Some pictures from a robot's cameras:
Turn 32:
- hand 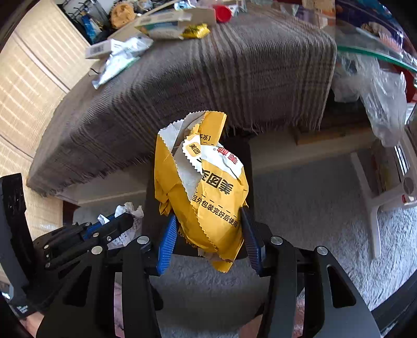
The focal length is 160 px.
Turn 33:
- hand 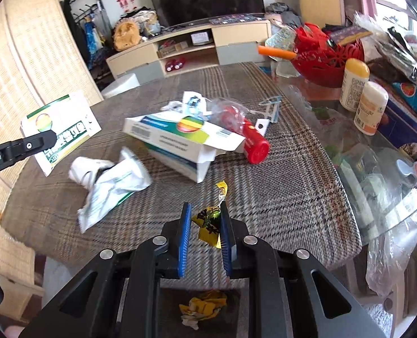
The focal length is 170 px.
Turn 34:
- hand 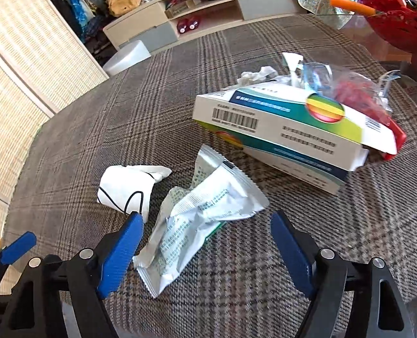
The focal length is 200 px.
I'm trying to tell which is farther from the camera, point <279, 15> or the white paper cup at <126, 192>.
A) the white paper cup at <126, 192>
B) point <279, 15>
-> B
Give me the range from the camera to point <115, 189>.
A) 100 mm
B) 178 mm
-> B
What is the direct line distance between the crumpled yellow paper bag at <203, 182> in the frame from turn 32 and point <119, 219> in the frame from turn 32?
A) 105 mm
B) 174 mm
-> A
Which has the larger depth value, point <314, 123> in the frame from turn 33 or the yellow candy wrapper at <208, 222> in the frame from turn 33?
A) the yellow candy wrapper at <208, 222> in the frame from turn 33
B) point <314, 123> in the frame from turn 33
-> B
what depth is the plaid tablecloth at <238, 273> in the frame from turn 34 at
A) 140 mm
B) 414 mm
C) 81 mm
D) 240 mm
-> A
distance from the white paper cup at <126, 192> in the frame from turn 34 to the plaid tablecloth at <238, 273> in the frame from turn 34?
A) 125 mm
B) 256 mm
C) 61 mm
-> A
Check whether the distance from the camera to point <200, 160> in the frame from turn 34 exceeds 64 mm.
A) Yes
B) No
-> A
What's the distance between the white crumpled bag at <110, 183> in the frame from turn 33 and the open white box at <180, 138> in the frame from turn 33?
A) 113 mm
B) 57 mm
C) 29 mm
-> A
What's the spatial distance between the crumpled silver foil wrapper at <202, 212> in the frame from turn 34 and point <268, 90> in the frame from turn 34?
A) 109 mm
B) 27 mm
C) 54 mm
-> A
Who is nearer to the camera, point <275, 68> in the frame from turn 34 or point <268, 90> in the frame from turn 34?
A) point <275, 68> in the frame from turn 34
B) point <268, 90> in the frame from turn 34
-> B
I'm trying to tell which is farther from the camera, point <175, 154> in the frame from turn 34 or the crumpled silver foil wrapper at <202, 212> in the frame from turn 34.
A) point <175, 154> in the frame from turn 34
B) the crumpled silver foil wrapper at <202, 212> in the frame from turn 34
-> A
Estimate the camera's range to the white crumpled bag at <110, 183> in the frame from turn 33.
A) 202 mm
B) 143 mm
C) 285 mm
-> A
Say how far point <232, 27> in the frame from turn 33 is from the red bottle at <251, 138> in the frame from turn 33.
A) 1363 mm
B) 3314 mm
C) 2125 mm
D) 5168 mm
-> A
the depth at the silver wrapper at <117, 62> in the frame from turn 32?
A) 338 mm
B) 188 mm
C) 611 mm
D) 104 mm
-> B
